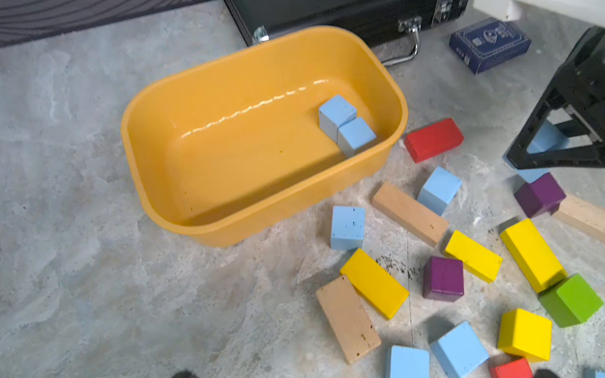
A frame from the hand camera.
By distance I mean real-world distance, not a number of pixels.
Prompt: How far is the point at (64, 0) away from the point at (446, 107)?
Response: 51.2 cm

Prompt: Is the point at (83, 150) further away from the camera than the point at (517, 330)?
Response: yes

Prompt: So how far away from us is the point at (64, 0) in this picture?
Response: 50.2 cm

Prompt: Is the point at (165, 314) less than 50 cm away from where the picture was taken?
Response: yes

